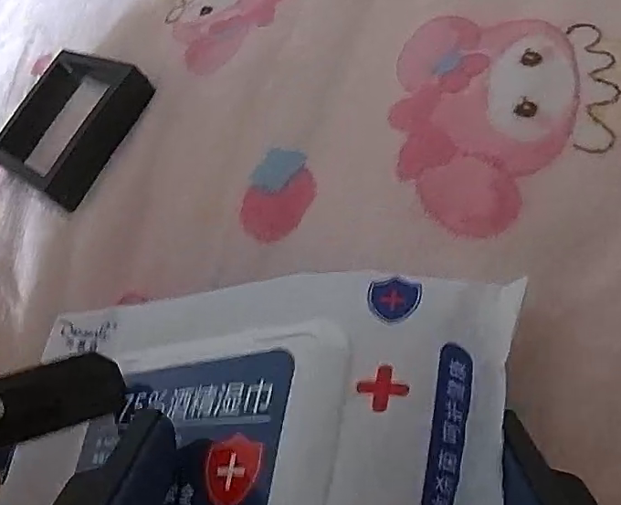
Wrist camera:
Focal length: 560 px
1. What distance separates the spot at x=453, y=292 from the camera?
approx. 4.5 inches
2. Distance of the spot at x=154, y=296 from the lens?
approx. 7.1 inches
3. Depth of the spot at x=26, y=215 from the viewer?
approx. 9.2 inches
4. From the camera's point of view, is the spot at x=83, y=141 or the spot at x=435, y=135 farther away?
the spot at x=83, y=141
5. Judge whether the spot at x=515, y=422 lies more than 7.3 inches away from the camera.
no
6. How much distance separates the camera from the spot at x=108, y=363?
approx. 5.6 inches
